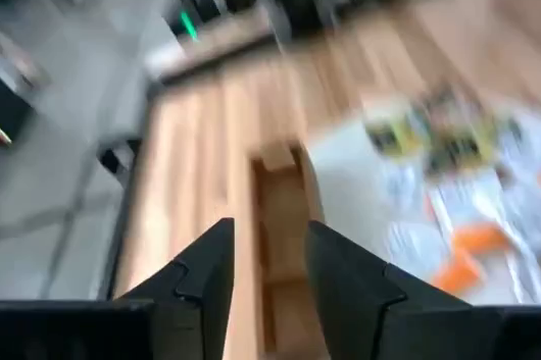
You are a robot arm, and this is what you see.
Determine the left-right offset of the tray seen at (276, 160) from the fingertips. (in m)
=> right: 0.029
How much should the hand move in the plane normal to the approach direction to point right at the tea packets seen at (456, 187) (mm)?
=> right: 216, down: 73
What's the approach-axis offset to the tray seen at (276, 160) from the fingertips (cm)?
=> 32.8
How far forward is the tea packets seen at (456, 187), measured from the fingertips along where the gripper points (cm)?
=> 23.3
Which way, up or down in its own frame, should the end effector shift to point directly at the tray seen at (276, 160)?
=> down
